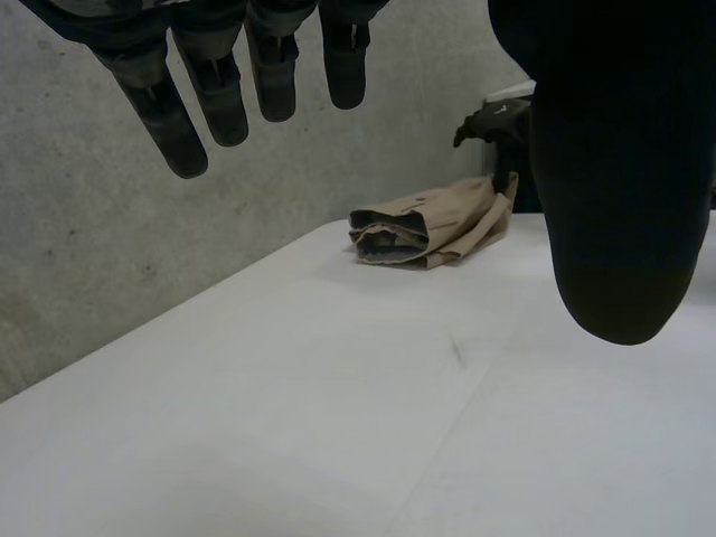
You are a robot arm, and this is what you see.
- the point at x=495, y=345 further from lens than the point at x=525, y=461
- yep
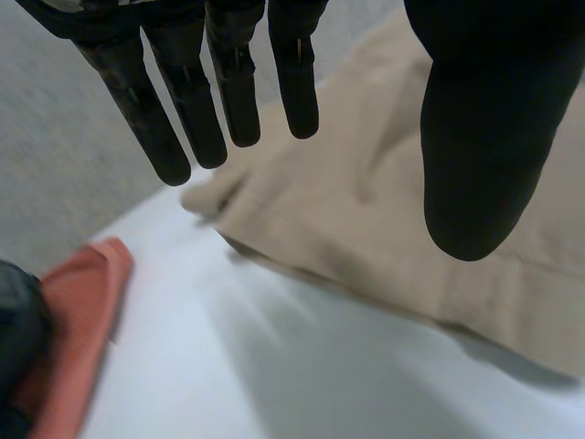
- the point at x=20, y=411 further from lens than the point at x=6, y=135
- nope
